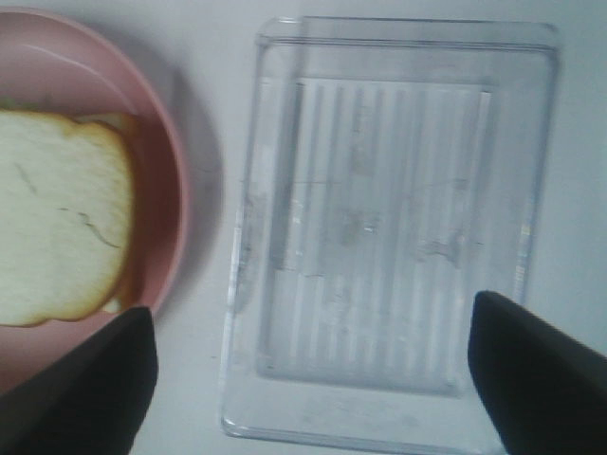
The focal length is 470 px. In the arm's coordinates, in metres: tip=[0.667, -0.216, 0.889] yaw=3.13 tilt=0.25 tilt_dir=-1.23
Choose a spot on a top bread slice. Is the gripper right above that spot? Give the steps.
Top bread slice: pixel (57, 213)
Going straight down, the gripper lands at: (321, 231)
Offset right in the image ≈ -0.123 m
Offset up in the image ≈ 0.015 m
Image right, in the arm's axes = (cos(yaw), sin(yaw)) = (cos(3.13), sin(3.13)) = (-1.000, 0.012)
Image up, in the arm's axes = (-sin(yaw), cos(yaw)) = (-0.012, -1.000)
Move = offset right · image right + offset up · image up = -0.123 · (-1.000, 0.012) + 0.015 · (-0.012, -1.000) = (0.123, -0.016) m
Goal = tip + move = (0.667, -0.216) + (0.123, -0.016) = (0.790, -0.232) m
Distance to move = √(0.123² + (-0.016)²) = 0.124 m
Lined up (within 0.02 m)? 0.124 ≥ 0.02, so no
